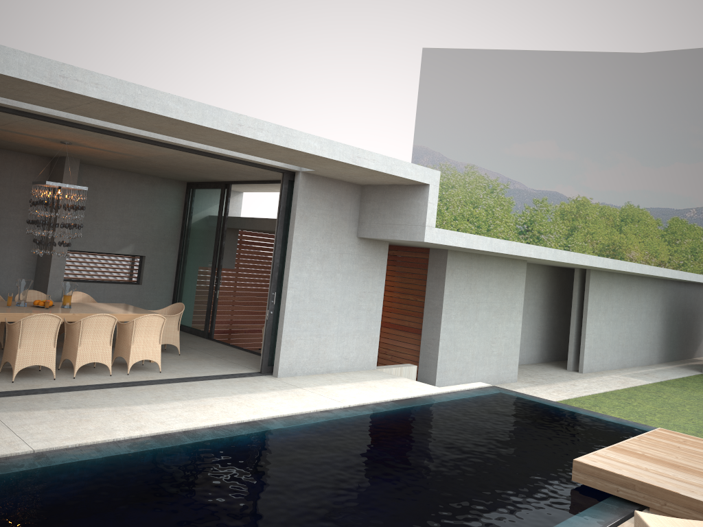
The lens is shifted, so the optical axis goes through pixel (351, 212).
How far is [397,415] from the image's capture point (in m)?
7.96

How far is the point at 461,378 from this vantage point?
42.7ft

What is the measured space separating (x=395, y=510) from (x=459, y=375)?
8.34m

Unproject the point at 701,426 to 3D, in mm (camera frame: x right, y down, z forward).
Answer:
(6934, 4242, 12027)

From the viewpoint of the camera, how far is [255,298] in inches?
613

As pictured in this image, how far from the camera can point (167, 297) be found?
43.9 ft

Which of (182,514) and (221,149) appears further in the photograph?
(221,149)

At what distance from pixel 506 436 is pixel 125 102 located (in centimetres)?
588

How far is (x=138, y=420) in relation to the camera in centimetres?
658

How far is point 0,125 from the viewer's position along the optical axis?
8.21 meters

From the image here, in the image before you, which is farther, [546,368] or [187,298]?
[546,368]

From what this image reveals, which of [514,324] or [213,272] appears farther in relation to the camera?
[514,324]

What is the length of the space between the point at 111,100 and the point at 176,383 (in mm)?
4221

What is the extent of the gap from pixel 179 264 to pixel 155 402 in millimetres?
6351

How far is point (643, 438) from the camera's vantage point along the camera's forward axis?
7128 mm

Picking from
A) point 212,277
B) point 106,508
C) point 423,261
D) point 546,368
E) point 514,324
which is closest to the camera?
point 106,508

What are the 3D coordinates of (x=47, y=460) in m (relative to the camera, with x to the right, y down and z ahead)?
(-2.62, 2.13, 5.22)

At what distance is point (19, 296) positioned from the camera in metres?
35.8

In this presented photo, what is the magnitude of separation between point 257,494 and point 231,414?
91.5 inches

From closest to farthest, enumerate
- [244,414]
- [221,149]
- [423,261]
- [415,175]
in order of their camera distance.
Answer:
1. [244,414]
2. [221,149]
3. [415,175]
4. [423,261]

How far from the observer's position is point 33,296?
33.2ft

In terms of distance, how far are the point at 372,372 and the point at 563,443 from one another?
3996 millimetres

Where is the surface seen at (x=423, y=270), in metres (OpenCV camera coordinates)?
(1.58, 1.27, 13.26)
